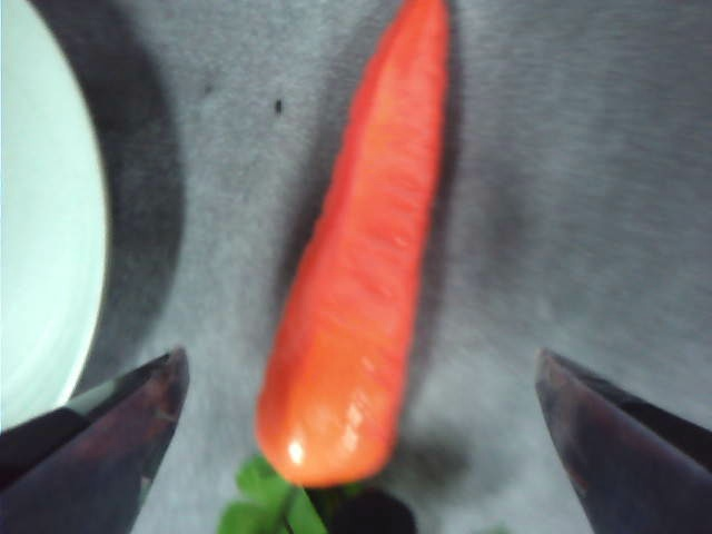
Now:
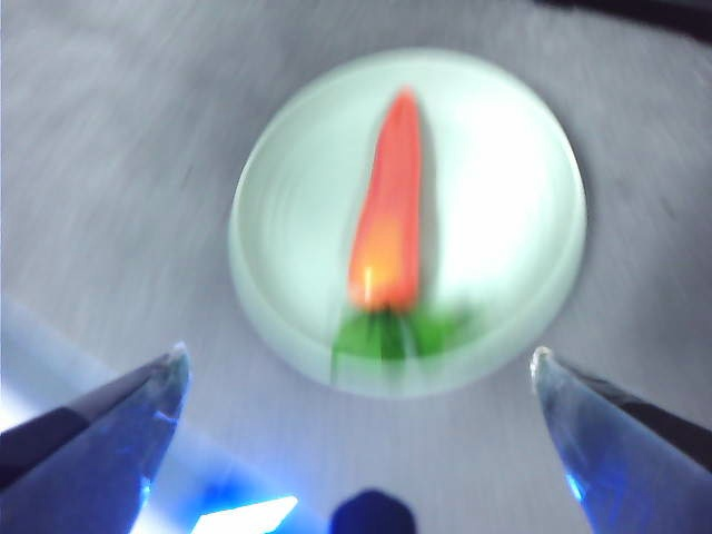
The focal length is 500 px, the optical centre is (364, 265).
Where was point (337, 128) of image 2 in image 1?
out of view
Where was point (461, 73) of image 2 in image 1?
out of view
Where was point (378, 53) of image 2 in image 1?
out of view
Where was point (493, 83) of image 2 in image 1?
out of view
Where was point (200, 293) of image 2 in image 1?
out of view
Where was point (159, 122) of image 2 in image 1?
out of view
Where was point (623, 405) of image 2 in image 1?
on the gripper
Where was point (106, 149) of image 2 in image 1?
out of view
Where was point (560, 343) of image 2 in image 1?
hidden
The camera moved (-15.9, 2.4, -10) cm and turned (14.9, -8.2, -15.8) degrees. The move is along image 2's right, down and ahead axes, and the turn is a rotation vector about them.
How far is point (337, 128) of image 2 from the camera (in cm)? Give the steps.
In image 1: out of view, so can't triangulate
Depth ≈ 33.0 cm
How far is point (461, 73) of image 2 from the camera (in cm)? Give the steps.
In image 1: out of view, so can't triangulate
Depth ≈ 30.6 cm
